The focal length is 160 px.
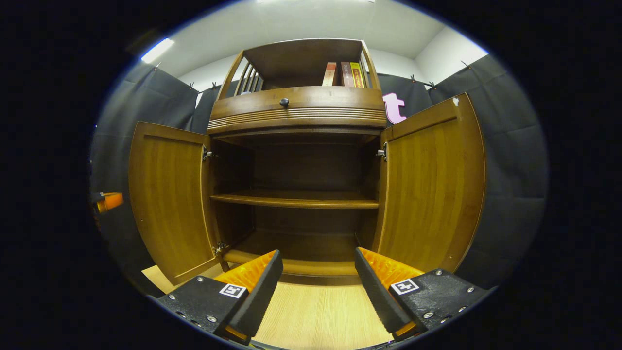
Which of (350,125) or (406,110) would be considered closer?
(350,125)

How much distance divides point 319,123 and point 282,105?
12.4 cm

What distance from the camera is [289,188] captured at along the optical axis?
81.3 centimetres

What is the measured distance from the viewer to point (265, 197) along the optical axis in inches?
20.12

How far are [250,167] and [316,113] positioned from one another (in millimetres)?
536

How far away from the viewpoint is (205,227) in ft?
1.391

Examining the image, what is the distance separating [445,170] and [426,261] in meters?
0.175

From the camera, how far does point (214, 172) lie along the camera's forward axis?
1.604ft

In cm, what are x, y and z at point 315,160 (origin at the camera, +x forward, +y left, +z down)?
(79.7, -1.6, -10.9)

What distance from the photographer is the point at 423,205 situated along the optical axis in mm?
220

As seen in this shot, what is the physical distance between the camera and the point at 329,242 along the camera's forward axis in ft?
2.353

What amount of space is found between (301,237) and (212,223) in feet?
1.539

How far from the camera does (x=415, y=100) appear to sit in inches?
33.46

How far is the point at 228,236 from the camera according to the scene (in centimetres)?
55.9

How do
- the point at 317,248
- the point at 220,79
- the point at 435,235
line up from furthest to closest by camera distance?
the point at 220,79
the point at 317,248
the point at 435,235

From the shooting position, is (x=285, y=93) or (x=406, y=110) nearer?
(x=285, y=93)

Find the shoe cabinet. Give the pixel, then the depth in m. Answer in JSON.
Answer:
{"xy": [296, 116], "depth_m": 0.408}

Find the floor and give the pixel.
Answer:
[320, 316]

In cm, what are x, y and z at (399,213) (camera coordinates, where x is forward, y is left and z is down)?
(30.7, -19.7, 8.9)
